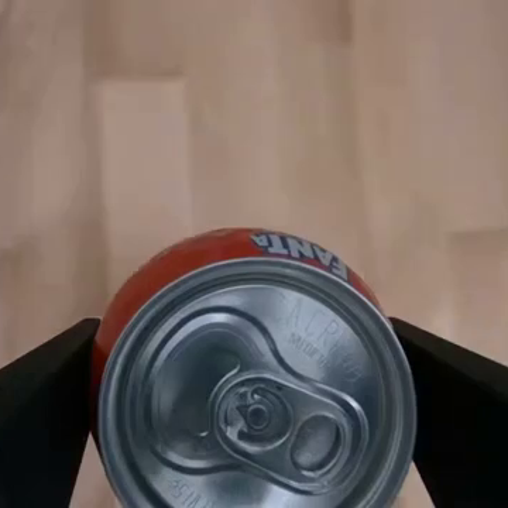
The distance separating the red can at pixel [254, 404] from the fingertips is 2.9cm.
